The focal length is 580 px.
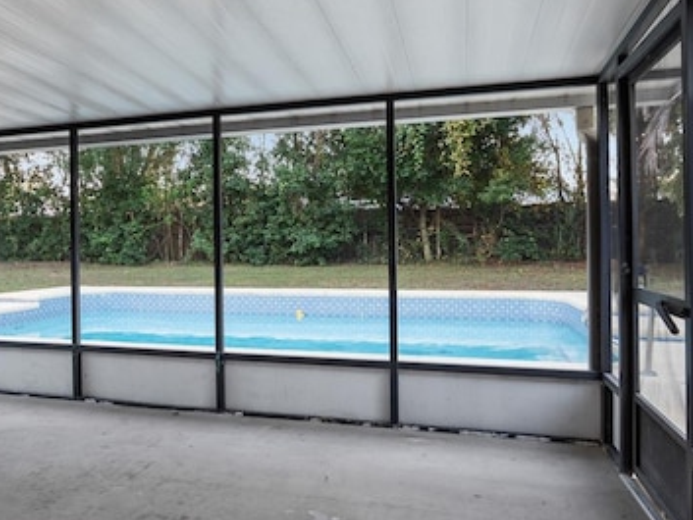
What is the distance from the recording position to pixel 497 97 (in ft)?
14.1

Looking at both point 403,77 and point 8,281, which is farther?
point 8,281

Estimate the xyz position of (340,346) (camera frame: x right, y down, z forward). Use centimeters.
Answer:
(-15, 133, 921)

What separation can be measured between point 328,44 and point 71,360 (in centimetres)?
351

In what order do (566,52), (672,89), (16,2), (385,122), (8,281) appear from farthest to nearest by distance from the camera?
(8,281) > (385,122) > (566,52) > (672,89) > (16,2)

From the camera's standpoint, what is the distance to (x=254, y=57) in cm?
330

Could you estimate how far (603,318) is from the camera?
4.08 metres

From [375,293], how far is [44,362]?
5.66 meters

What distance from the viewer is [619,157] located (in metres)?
3.61

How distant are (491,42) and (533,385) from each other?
224cm

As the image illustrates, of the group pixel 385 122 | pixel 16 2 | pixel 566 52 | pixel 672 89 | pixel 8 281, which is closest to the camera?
pixel 16 2

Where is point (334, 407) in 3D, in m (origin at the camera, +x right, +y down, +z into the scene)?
(-0.12, 1.09, 4.44)

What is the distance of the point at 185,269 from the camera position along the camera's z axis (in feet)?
31.8

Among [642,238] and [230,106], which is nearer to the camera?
[642,238]

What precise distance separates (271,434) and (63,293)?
6.17 m

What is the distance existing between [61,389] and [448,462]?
3.31 meters

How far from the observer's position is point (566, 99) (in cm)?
426

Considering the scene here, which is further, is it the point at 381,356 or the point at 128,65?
the point at 381,356

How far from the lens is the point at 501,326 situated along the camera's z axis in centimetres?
910

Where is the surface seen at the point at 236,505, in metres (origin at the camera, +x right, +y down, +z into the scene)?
(-0.57, 1.23, 2.93)

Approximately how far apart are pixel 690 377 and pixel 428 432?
6.71ft

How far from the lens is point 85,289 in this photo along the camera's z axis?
937cm

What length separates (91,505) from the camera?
9.32 feet
